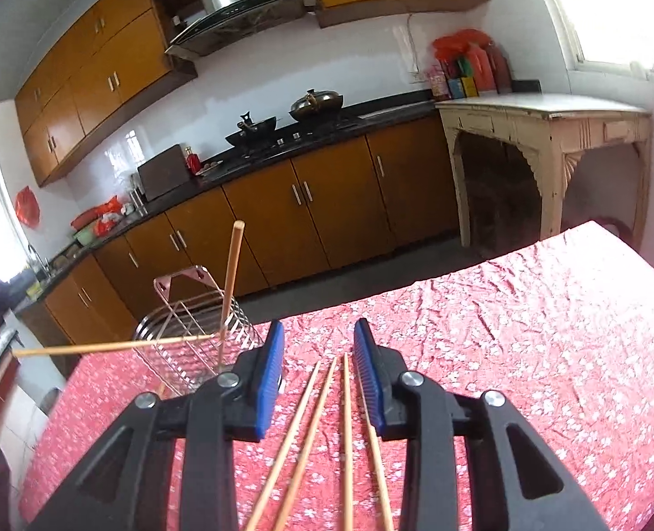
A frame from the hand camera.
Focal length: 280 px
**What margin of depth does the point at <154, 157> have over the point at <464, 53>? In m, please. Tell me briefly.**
by 0.44 m

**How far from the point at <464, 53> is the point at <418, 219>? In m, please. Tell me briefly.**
approx 1.16 m

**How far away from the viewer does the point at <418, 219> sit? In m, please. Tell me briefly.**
Maybe 1.46 m.

